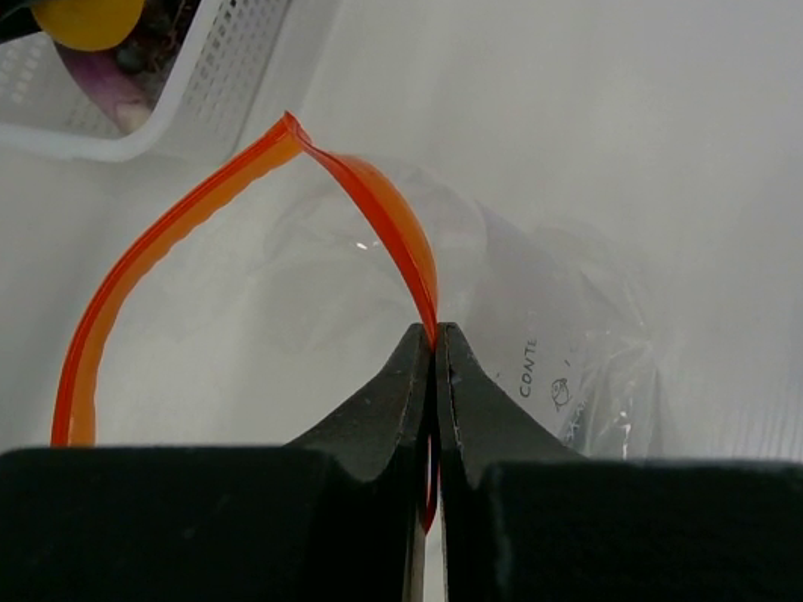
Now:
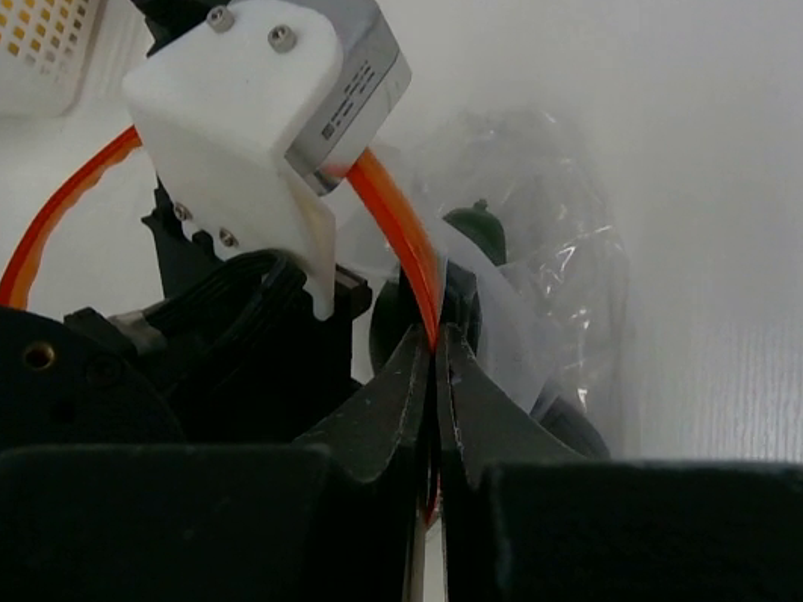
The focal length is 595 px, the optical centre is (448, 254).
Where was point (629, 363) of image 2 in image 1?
hidden
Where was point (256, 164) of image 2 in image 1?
moved
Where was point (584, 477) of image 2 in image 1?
on the gripper
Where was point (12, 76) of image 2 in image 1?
[196, 135]
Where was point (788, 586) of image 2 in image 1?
on the gripper
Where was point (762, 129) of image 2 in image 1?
out of view
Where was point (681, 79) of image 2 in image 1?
out of view
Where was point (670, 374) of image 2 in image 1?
hidden
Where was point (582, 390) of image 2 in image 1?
hidden
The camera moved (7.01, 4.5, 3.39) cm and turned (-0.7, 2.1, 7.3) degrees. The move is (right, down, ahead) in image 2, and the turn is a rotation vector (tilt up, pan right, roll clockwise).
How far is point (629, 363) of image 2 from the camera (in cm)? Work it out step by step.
In image 1: hidden, so can't triangulate
Estimated depth ~ 27.3 cm
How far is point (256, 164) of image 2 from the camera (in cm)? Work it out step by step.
In image 1: it moved, so can't triangulate
Estimated depth ~ 11.7 cm
